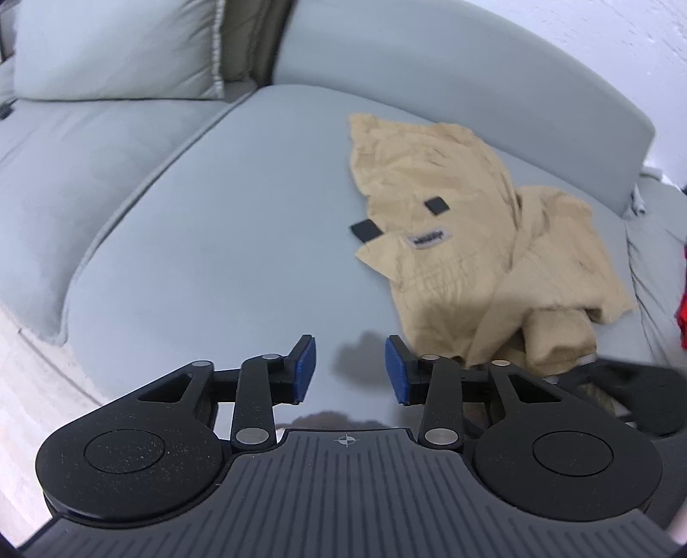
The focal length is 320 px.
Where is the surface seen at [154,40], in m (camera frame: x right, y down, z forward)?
(-0.353, -0.408, 0.383)

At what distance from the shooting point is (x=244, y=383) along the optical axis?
8.0 centimetres

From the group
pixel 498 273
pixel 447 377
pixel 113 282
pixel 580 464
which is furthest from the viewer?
pixel 498 273

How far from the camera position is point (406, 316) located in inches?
11.18

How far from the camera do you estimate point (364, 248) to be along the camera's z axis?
337 millimetres

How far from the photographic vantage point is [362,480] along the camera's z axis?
4.8 cm

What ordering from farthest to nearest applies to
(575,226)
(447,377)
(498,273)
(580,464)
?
1. (575,226)
2. (498,273)
3. (447,377)
4. (580,464)

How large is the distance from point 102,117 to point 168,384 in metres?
0.665

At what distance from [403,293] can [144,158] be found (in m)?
0.433

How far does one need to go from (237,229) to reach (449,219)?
0.257 metres

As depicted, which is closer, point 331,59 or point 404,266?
point 404,266

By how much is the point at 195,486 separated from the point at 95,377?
283mm

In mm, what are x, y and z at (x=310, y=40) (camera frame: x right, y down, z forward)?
(-83, -461, 528)

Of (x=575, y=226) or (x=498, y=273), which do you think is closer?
(x=498, y=273)

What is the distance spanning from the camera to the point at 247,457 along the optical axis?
0.170 ft

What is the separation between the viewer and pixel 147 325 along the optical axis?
256 mm

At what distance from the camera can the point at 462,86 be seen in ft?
1.729

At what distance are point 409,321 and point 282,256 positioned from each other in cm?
14.4

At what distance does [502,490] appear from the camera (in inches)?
1.64

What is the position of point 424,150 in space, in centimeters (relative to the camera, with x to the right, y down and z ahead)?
(11.5, -18.3, 47.2)

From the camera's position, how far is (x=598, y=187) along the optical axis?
1.804 feet

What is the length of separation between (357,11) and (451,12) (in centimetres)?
18.3

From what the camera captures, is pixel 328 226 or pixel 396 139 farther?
pixel 396 139
